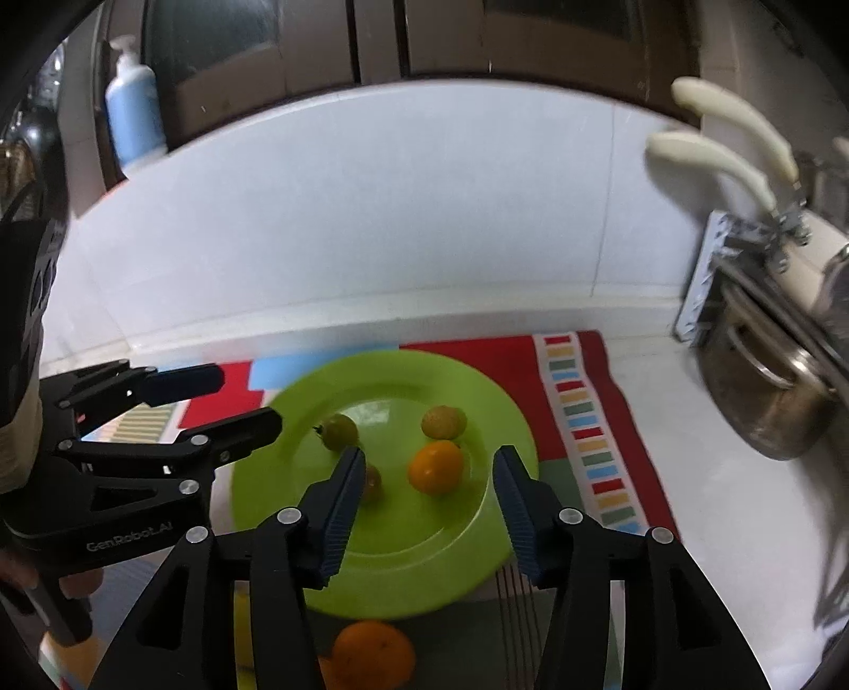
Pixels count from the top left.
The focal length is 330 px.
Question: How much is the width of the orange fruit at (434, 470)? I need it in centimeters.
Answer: Approx. 3.4 cm

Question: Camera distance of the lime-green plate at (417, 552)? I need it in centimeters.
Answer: Approx. 17.4 cm

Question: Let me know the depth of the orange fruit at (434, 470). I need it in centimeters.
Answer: Approx. 18.9 cm

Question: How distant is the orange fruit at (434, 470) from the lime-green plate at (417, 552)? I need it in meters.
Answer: Approx. 0.053 m

